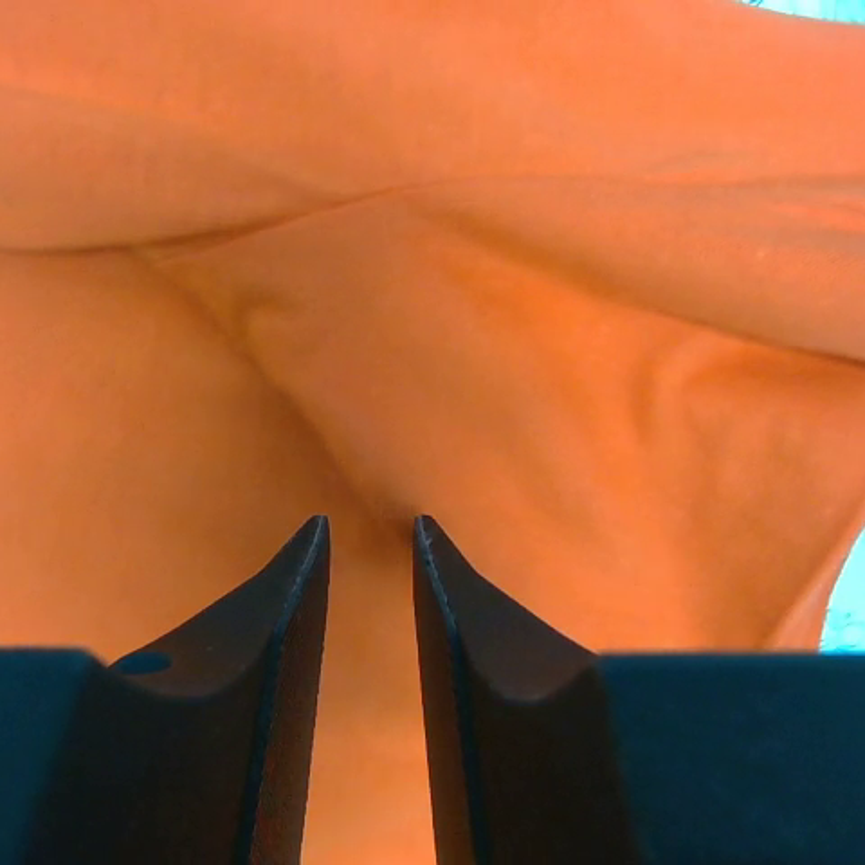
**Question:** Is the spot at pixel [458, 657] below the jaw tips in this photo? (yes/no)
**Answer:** yes

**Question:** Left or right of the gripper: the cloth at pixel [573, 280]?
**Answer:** right

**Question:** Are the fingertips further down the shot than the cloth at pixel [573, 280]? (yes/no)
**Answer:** yes

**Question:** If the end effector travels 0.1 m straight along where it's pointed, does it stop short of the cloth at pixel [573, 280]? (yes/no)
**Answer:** no

